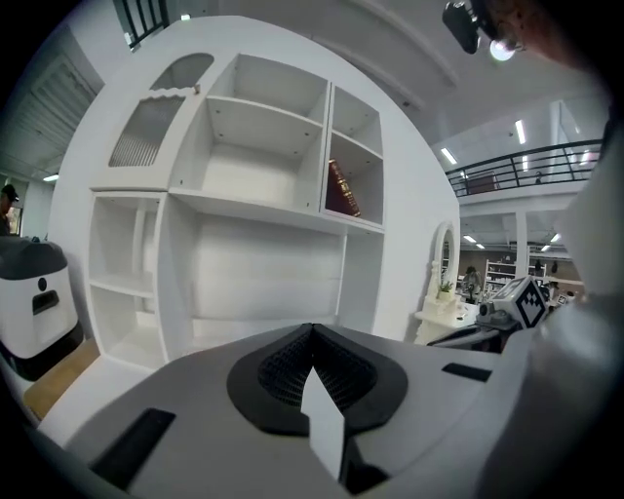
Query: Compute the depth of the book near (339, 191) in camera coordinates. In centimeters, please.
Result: 48.7 centimeters.
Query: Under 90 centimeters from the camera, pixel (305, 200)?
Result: Yes.
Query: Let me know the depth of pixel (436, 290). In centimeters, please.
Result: 108.0 centimeters.
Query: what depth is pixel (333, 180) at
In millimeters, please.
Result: 481 millimeters.
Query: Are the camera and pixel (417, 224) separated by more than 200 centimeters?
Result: No.
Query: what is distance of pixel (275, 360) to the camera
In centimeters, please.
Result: 6.2 centimeters.
